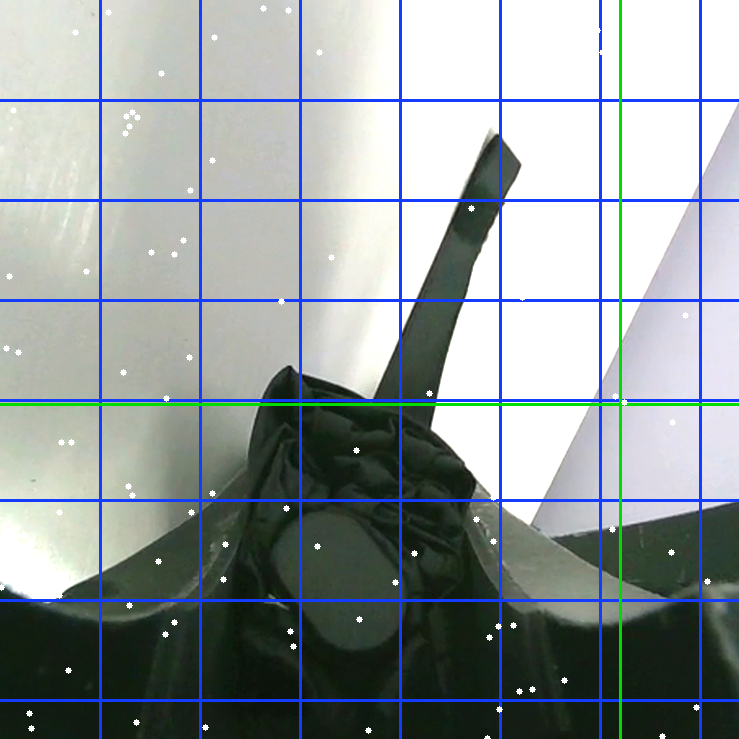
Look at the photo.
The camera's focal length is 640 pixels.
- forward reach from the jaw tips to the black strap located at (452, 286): 10.6 centimeters.
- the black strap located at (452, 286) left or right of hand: Right.
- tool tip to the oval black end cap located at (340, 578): 5.5 centimeters.
